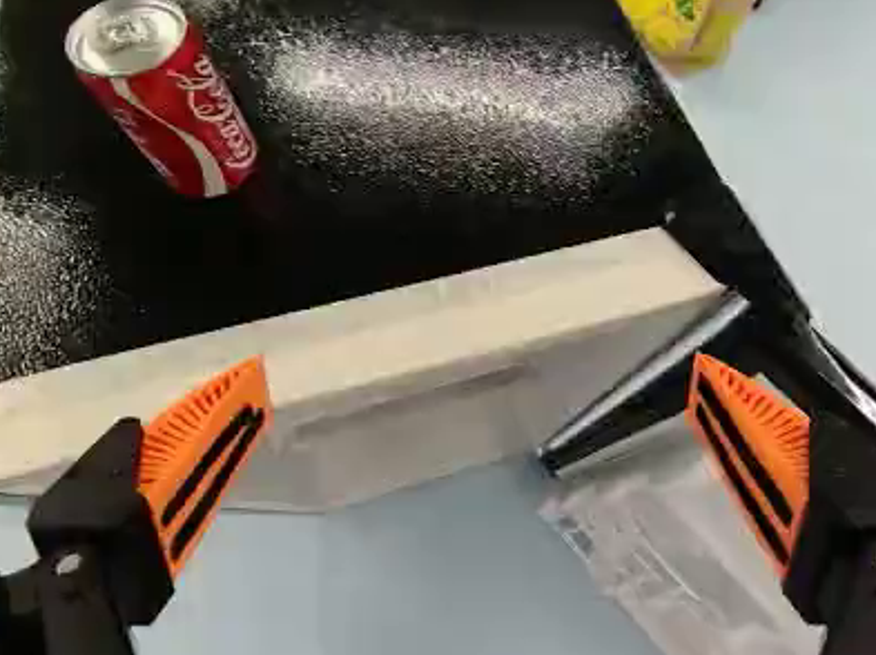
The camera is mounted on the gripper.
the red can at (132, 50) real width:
5.9 cm
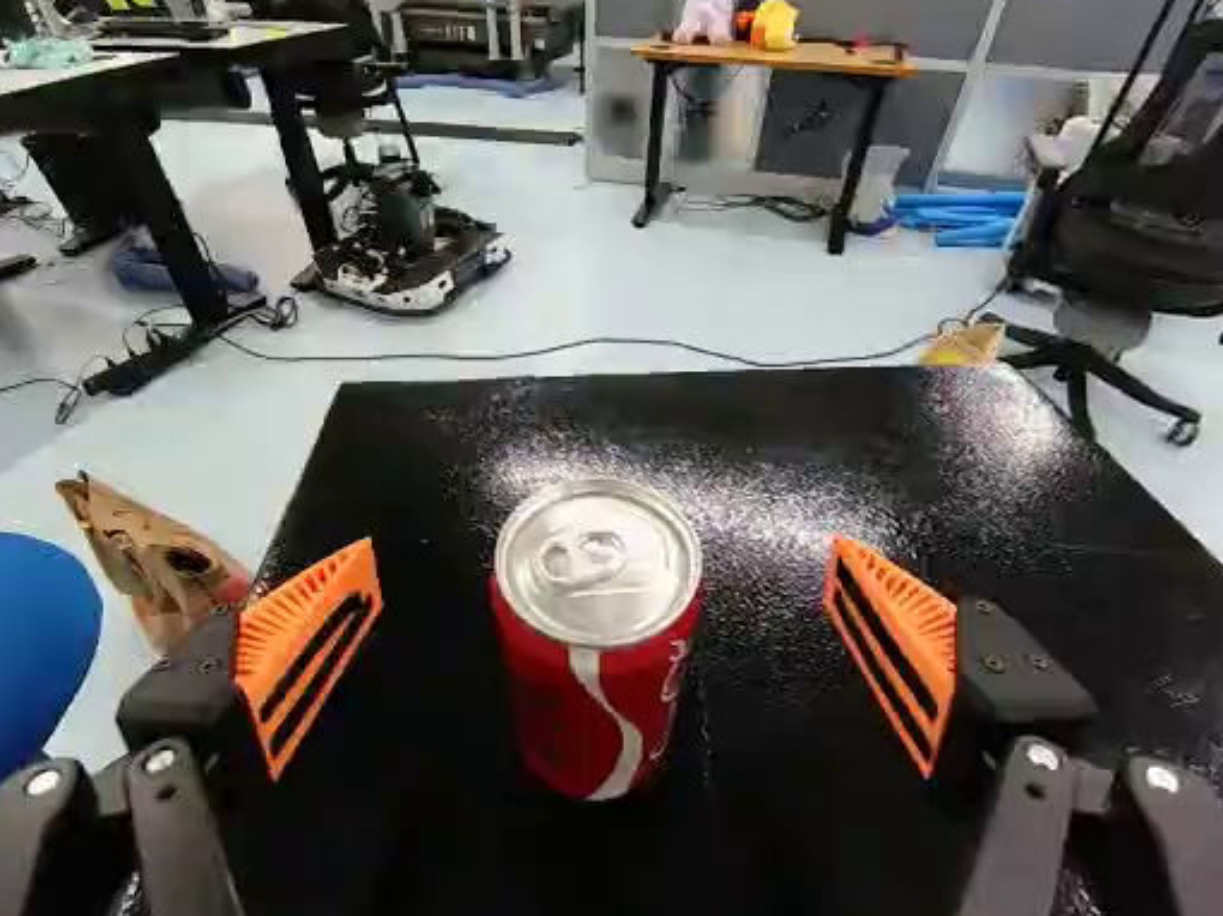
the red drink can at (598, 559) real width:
4.9 cm
